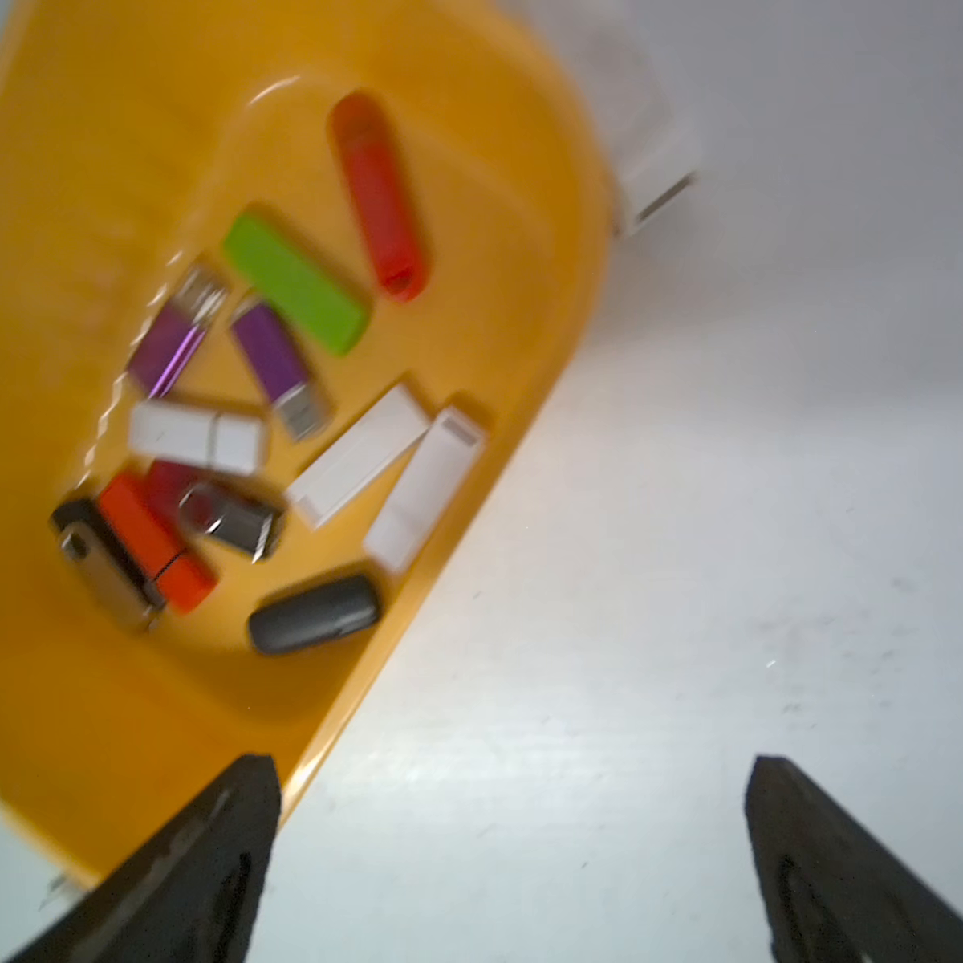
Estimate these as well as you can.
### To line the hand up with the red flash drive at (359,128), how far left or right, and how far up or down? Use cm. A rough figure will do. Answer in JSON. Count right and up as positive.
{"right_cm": -4, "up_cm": 10}

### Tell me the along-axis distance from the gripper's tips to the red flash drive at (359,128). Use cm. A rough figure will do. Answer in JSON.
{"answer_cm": 14}

